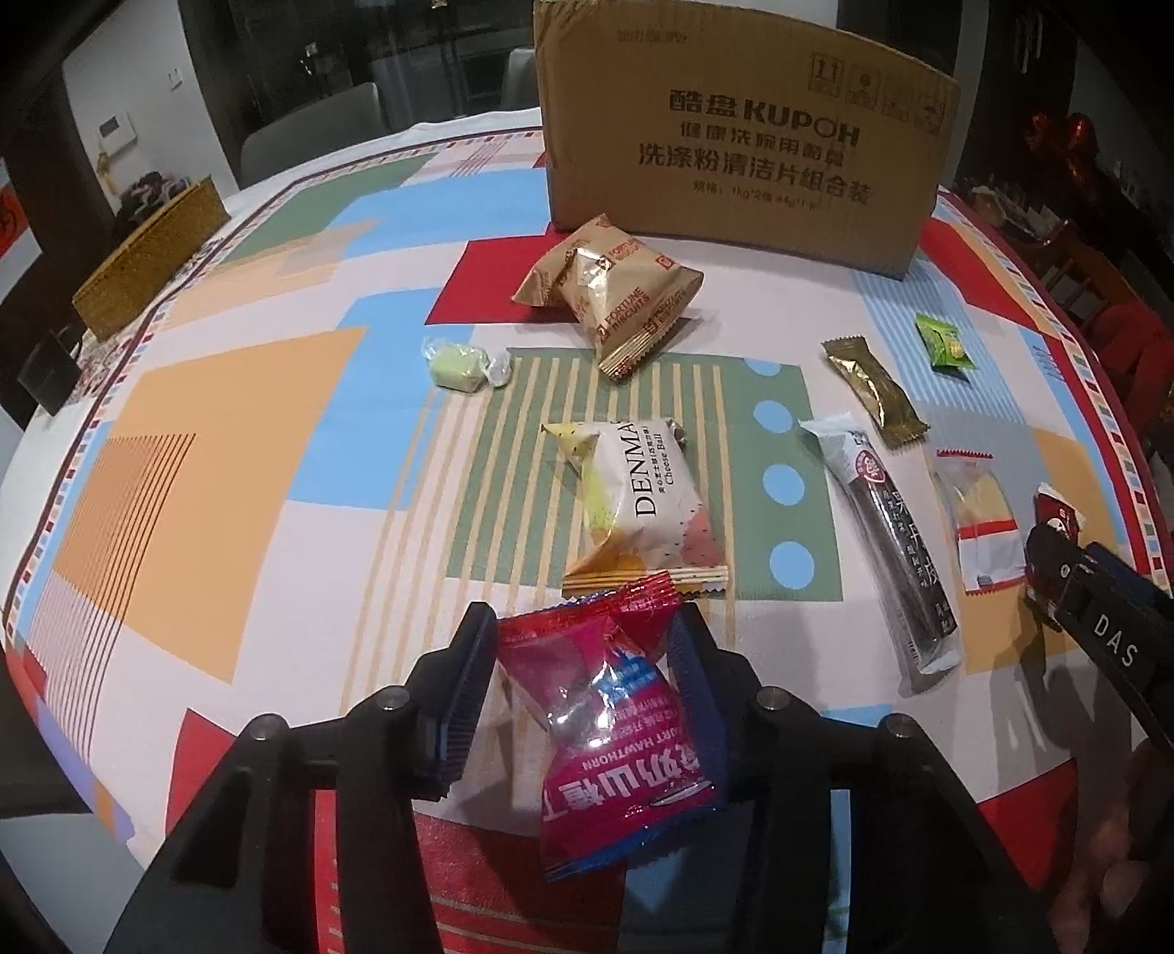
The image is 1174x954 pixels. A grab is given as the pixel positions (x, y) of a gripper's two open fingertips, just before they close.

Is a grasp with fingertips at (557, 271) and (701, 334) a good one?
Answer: Yes

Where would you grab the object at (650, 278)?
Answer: [[501, 294], [668, 359]]

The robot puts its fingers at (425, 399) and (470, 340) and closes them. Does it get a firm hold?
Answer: Yes

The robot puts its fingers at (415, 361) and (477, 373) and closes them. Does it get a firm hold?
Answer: No

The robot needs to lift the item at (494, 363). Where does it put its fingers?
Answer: [[431, 404], [478, 339]]

